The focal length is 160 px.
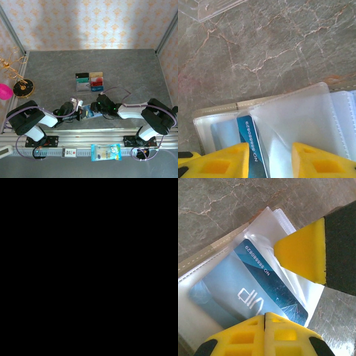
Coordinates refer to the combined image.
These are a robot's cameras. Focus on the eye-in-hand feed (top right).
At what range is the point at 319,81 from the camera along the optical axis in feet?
0.306

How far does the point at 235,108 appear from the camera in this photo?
0.136 m

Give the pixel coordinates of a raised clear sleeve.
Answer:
[301,116]

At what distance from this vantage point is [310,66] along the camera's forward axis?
97mm

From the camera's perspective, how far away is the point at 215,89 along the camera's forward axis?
153mm

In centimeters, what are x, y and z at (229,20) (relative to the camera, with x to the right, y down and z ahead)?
(-3.3, -6.1, 14.3)

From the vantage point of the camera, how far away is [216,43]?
154 millimetres

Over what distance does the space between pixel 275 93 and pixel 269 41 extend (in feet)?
0.125

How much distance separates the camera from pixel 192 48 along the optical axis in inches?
7.07

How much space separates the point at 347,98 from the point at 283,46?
0.176ft

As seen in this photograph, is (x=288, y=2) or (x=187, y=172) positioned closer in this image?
(x=187, y=172)

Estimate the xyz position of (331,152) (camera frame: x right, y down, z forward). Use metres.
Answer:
(0.034, 0.033, 0.081)

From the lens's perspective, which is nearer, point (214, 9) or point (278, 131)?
point (278, 131)

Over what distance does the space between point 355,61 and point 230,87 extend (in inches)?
3.91

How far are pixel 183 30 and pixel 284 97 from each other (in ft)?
0.542

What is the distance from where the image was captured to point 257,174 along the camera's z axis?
10.4 centimetres

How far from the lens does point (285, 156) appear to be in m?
0.097

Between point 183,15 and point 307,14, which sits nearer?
point 307,14
